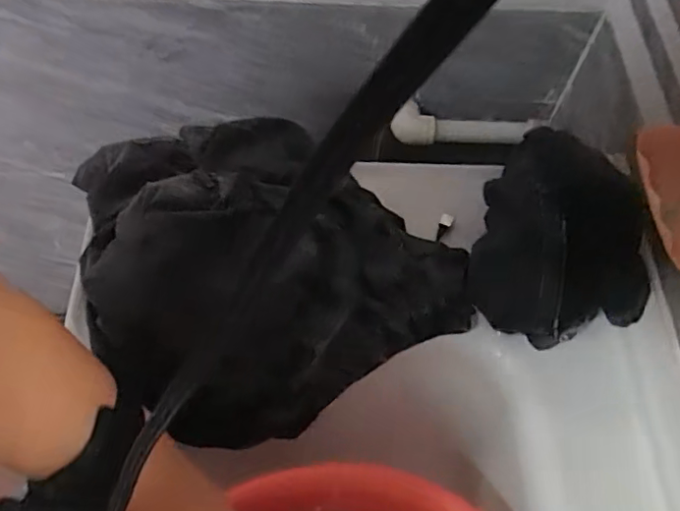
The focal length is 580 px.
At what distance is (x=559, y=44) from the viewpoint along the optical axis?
679 mm

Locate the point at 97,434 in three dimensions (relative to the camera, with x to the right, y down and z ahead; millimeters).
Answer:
(-136, 101, 328)

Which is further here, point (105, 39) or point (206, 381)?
point (105, 39)

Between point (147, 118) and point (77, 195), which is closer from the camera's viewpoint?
point (147, 118)

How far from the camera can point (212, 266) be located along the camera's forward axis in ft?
1.505

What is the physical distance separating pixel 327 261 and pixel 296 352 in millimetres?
79

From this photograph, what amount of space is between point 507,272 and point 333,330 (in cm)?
15.2

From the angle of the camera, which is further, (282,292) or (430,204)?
(430,204)

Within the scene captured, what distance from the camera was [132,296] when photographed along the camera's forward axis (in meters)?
0.450

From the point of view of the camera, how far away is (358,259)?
49.8 centimetres

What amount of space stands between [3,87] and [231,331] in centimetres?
50.3

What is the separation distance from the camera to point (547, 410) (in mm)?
473

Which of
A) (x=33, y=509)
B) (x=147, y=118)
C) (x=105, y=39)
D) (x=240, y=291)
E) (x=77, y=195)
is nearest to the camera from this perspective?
(x=33, y=509)

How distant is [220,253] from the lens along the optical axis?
459mm

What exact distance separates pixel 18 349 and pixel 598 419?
0.407 metres

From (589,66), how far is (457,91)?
0.521 ft

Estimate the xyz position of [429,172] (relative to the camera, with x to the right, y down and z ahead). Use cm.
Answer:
(9.1, -8.4, 59.2)

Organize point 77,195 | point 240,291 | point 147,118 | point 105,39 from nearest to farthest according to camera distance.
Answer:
point 240,291 → point 105,39 → point 147,118 → point 77,195

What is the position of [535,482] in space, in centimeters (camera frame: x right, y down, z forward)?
(15.4, 17.9, 46.1)

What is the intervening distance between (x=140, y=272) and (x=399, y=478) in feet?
0.857

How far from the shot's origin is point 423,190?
1.873 feet

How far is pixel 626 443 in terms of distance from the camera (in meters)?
0.444

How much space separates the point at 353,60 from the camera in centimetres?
69.9
